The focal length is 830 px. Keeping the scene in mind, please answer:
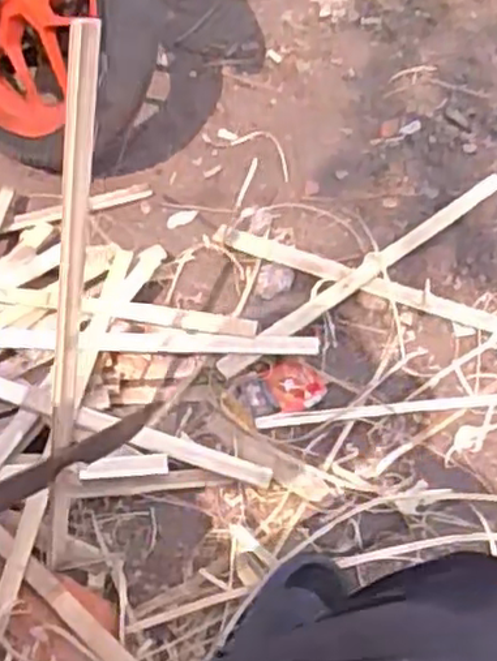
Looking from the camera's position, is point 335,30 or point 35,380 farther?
point 335,30

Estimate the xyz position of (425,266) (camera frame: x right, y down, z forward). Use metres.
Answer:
(0.220, -0.080, 1.064)

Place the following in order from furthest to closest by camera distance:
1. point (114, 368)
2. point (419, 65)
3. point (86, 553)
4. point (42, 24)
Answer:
point (419, 65) > point (42, 24) > point (114, 368) > point (86, 553)

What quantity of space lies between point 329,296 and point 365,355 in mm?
83

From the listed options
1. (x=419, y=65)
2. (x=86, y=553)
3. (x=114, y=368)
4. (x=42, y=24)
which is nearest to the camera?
(x=86, y=553)

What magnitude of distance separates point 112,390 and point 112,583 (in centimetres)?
22.2

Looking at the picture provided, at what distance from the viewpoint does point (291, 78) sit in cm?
132.6

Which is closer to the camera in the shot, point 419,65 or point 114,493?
point 114,493

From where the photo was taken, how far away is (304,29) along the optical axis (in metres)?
1.38

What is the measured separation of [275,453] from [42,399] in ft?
0.85

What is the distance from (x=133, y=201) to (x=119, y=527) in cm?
47.2

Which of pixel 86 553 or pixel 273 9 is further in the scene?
pixel 273 9

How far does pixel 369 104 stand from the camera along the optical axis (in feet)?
4.22

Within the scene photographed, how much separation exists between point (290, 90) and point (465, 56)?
29.1 centimetres

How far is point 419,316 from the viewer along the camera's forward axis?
3.349 feet

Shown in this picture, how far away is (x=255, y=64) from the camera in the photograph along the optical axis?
135.2 centimetres

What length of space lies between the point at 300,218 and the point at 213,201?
0.12 meters

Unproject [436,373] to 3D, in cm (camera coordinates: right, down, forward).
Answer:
(21.5, 5.0, 97.8)

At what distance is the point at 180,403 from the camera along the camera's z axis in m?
0.95

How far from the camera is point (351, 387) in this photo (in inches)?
37.40

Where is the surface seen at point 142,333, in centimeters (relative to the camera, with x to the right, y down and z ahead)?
(-12.1, 0.3, 93.0)

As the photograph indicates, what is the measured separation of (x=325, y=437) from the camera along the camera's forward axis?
3.029 ft

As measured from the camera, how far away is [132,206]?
1139 mm
